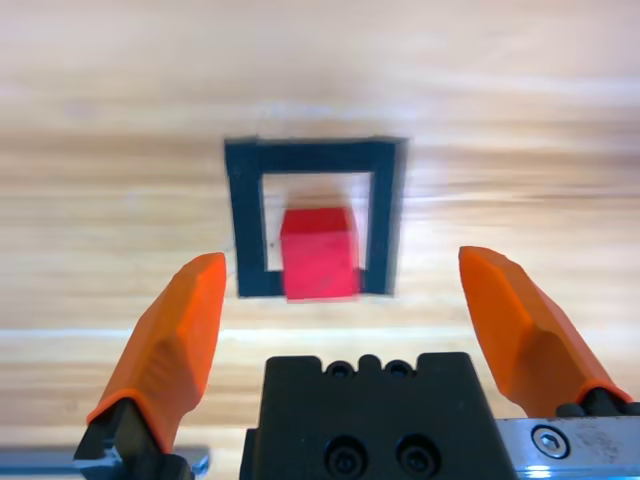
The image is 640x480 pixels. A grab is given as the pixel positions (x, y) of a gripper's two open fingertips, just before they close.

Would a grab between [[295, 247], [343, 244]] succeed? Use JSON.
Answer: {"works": false, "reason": "too_narrow"}

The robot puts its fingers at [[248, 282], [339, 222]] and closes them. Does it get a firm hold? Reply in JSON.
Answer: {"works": false, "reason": "finger_hits_object"}

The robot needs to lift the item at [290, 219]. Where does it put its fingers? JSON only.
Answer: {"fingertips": [[269, 250], [369, 242]]}

